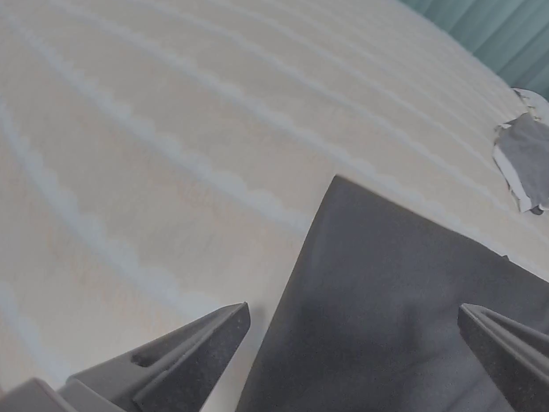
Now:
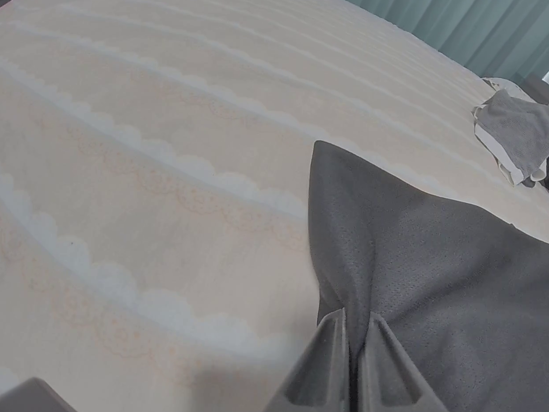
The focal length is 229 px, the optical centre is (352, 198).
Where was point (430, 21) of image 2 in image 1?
[470, 22]
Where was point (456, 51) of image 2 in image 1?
[492, 55]
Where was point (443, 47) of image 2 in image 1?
[479, 50]
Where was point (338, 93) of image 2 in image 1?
[364, 109]
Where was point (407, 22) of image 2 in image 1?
[446, 19]
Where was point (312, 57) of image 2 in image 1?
[344, 65]
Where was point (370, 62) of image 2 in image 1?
[401, 71]
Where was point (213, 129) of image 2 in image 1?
[246, 145]
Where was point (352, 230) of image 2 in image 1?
[357, 254]
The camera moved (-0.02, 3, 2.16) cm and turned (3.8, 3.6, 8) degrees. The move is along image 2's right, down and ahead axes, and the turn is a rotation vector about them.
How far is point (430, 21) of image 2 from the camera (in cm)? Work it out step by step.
In image 1: (470, 22)
Lens distortion: too large to triangulate
Estimated depth: about 115.4 cm
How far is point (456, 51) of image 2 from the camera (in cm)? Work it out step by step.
In image 1: (492, 55)
Lens distortion: too large to triangulate
Estimated depth: about 125.7 cm
